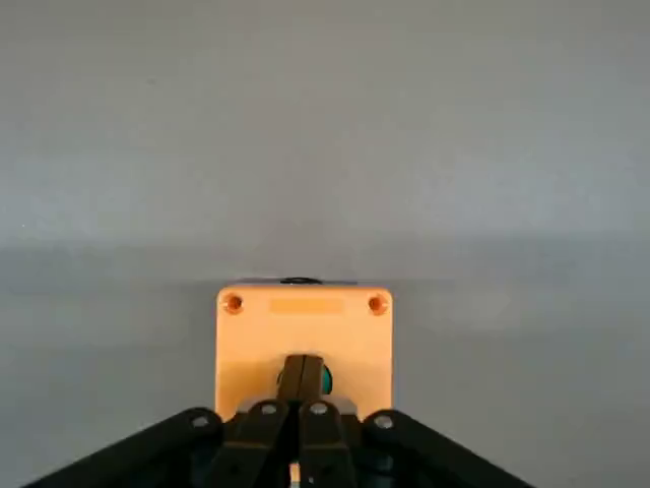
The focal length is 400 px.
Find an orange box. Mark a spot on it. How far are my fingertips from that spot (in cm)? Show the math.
Where the fingertips would meet: at (305, 377), depth ≈ 15.6 cm
Orange box: at (267, 322), depth ≈ 17.1 cm
Ahead = object depth - fingertip depth = 17.1 - 15.6 = 1.5 cm
Right of the fingertips ≈ -1.7 cm
Down from the fingertips ≈ -1.9 cm
Distance = √(ahead² + right² + down²) = √(1.5² + (-1.7)² + (-1.9)²) = 3.0 cm
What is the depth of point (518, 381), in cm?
23.5
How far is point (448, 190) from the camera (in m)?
0.229
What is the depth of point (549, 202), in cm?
23.2
